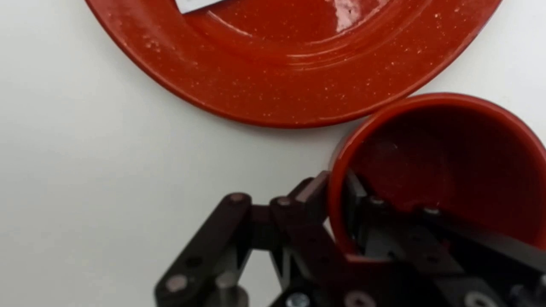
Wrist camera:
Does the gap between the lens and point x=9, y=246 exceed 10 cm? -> yes
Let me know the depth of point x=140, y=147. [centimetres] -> 20.8
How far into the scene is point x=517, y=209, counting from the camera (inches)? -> 6.4
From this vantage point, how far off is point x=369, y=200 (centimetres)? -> 13.1
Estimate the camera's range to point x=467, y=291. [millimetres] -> 74
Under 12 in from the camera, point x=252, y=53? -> yes
